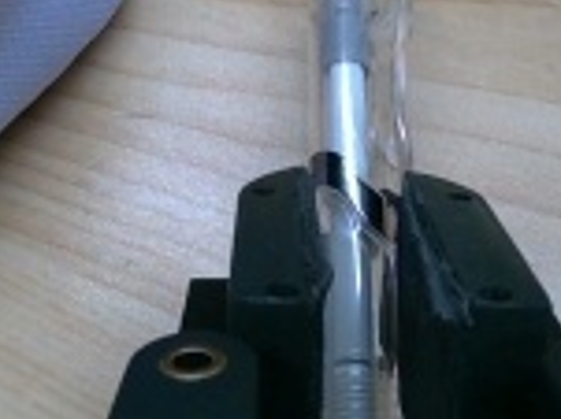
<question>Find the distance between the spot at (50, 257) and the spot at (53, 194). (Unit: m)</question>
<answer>0.011 metres.</answer>
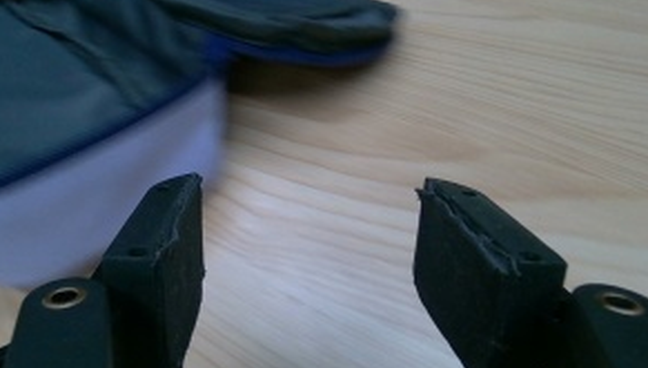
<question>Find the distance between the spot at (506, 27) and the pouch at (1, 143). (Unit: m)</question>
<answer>0.237 metres.</answer>
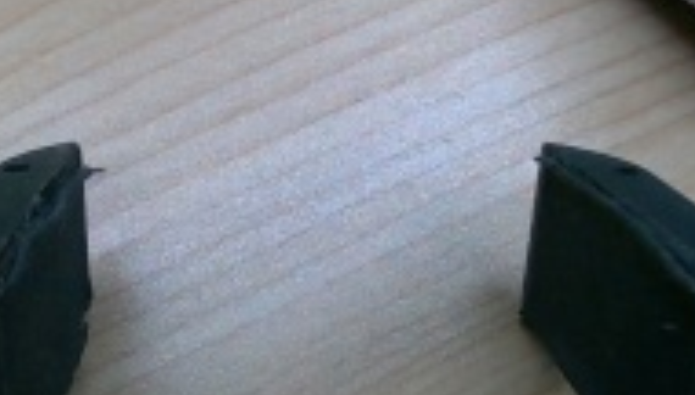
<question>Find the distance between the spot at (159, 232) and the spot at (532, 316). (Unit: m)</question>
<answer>0.052 metres.</answer>
